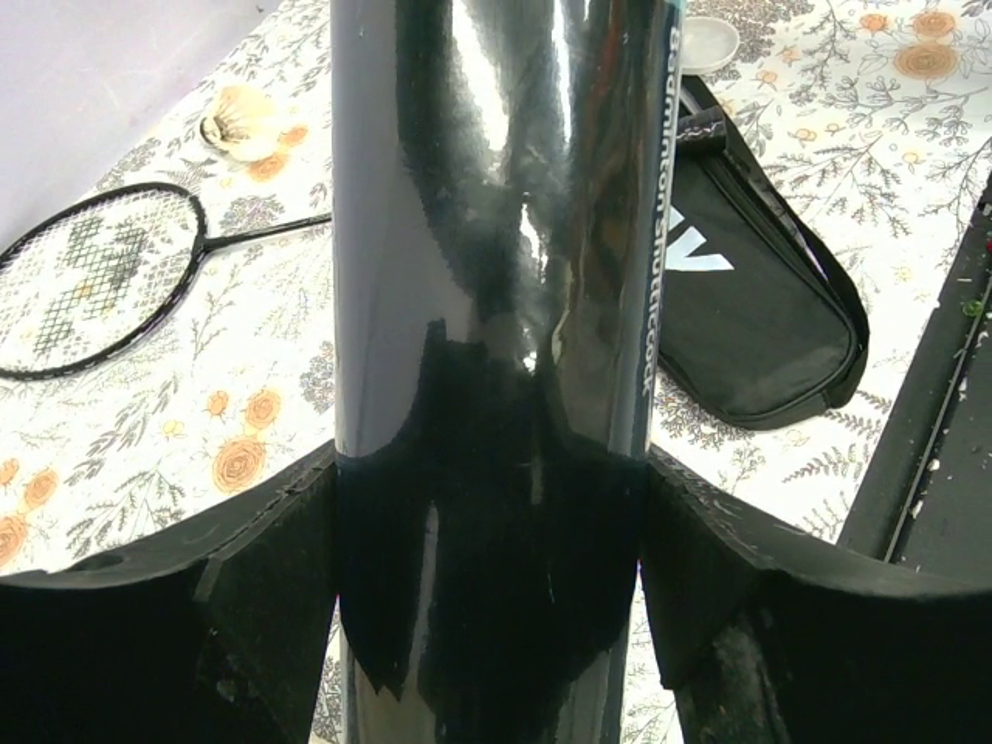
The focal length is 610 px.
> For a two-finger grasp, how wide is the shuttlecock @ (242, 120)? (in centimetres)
7.0 cm
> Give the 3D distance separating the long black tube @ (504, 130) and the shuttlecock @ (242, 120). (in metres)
0.569 m
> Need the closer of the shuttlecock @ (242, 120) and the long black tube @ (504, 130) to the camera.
the long black tube
